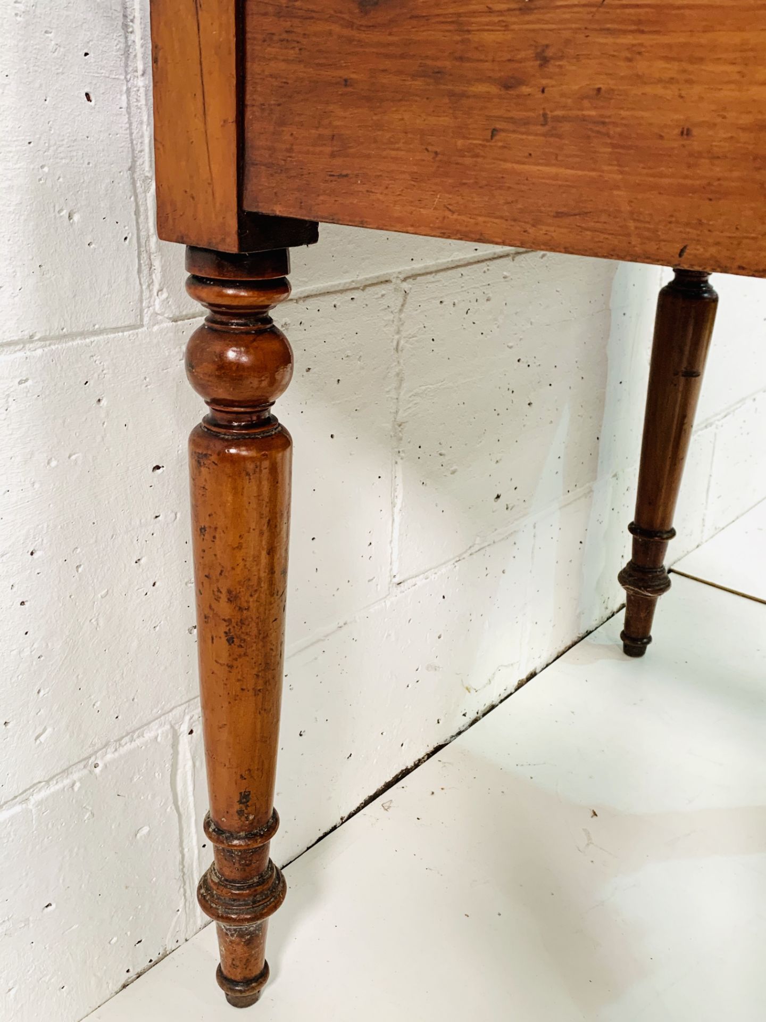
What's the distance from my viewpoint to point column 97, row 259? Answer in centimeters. Estimated at 81.8 cm.
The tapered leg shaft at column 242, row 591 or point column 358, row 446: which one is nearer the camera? The tapered leg shaft at column 242, row 591 sits closer.
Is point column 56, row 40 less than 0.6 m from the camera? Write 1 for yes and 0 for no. 0
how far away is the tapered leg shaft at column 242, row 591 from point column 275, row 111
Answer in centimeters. 23.3 cm
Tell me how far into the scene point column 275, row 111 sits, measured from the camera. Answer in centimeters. The depth is 72.1 cm.
